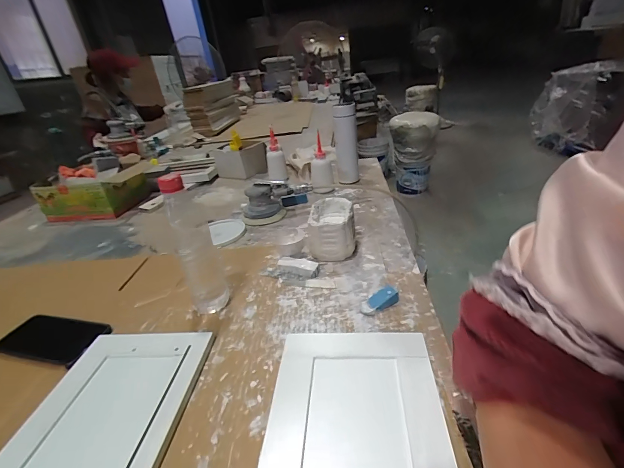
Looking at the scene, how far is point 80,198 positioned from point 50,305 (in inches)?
19.42

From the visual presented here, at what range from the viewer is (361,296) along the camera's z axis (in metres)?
0.510

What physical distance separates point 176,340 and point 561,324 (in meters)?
0.445

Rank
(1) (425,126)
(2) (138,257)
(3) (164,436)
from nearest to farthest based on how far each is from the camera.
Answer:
(3) (164,436) → (2) (138,257) → (1) (425,126)

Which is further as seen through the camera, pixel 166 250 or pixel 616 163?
pixel 166 250

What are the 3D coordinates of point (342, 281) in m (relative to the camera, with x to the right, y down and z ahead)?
(0.052, 0.081, 0.550)

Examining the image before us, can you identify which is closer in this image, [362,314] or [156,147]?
[362,314]

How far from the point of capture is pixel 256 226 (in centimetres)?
78.6

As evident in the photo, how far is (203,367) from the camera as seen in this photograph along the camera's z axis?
42.6 centimetres

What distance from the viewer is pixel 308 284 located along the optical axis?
55.2cm

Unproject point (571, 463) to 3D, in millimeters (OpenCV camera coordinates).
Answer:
(136, 120, 169)

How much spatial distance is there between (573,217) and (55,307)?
72.2 centimetres

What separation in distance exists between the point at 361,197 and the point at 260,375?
1.855ft

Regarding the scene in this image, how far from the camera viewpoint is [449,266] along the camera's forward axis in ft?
5.556

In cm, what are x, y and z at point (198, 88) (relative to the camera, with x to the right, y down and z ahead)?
(-70.3, -90.2, 200.1)

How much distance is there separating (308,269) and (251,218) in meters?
0.301

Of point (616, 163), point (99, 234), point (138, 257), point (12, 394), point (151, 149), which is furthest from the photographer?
point (151, 149)

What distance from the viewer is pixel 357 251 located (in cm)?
62.4

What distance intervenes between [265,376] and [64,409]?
0.813 feet

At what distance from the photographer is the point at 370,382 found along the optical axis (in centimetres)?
37.4

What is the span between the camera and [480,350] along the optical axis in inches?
8.62

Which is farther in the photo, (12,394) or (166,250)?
(166,250)

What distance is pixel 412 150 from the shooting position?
2459 millimetres
